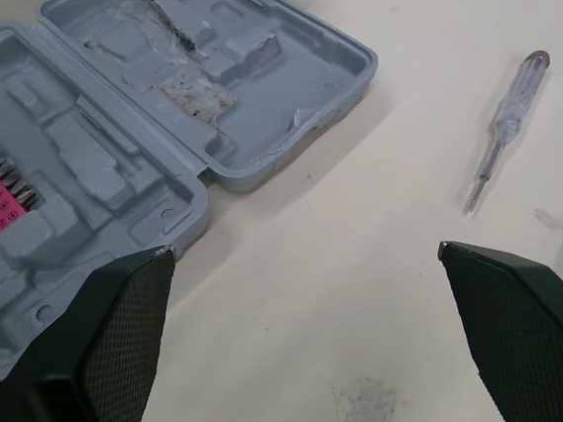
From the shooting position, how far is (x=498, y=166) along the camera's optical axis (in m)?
0.22

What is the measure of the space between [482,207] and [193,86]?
17.9 centimetres

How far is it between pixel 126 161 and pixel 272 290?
0.331 feet

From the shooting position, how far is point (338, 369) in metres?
0.17

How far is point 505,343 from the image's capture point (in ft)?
0.25

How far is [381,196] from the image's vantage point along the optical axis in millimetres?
209

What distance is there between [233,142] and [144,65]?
90mm

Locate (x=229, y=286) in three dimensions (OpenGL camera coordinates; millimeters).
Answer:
(-25, -36, -184)

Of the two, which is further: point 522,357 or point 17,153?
point 17,153

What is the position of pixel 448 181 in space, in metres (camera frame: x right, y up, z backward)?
(0.092, 0.016, -0.216)

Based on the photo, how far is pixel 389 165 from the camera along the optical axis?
0.719 ft

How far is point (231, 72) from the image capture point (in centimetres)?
24.1

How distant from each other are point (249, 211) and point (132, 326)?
5.26 inches

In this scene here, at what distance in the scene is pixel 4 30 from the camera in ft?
0.80

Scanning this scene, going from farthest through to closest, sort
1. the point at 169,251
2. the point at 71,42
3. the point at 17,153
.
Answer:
the point at 71,42
the point at 17,153
the point at 169,251

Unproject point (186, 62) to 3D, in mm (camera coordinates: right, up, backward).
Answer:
(-60, 95, -250)

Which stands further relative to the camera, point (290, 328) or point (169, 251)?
point (290, 328)

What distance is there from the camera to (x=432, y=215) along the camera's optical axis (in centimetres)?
20.5

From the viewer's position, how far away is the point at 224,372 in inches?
6.57

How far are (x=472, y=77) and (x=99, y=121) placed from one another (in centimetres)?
23.3

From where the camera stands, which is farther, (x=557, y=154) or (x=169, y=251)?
(x=557, y=154)

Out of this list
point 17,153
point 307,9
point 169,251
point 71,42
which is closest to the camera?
point 169,251

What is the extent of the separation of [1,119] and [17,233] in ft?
0.31
